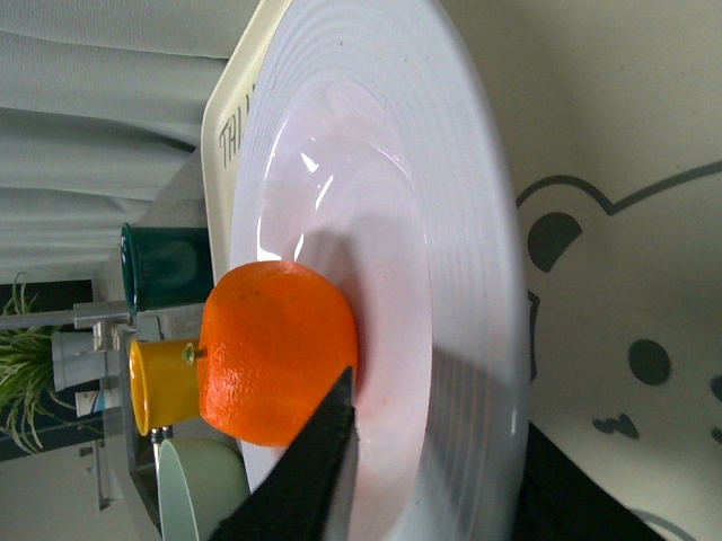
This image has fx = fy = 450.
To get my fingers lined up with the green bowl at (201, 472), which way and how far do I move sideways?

11.3 cm left

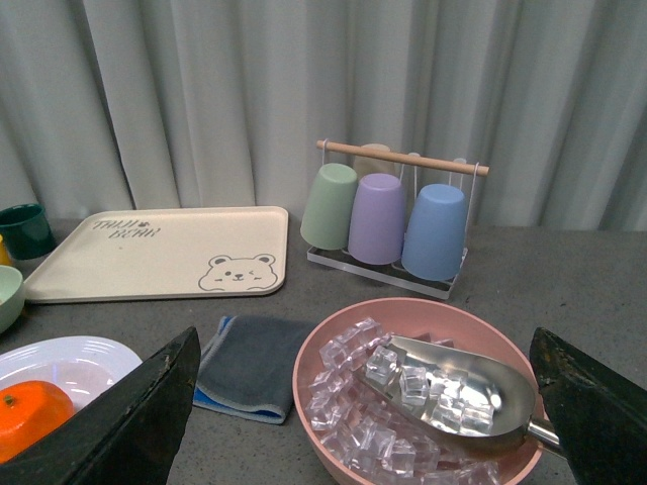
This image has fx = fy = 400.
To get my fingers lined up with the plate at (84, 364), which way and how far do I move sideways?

27.1 cm left

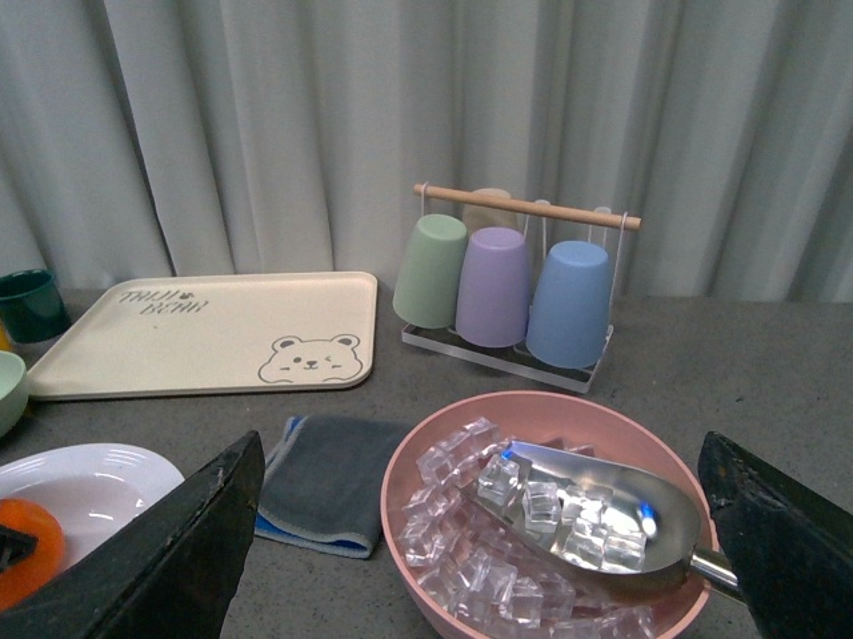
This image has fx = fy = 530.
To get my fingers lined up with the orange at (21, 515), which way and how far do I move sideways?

28.9 cm left

